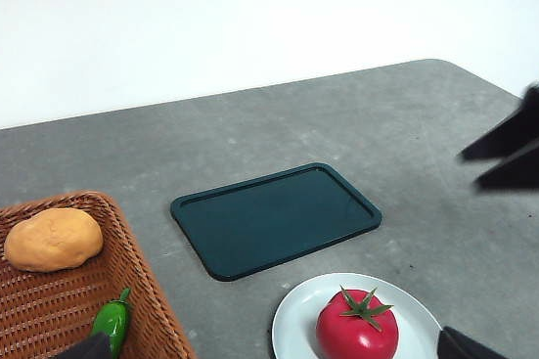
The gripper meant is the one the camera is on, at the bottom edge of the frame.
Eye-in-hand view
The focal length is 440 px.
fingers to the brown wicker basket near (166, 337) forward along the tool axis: 230 mm
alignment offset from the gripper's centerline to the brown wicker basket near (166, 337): Left 97 mm, down 150 mm
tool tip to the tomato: 304 mm
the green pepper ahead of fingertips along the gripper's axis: 256 mm
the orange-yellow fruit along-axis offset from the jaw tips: 316 mm
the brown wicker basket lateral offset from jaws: Left 97 mm
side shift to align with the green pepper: Left 155 mm
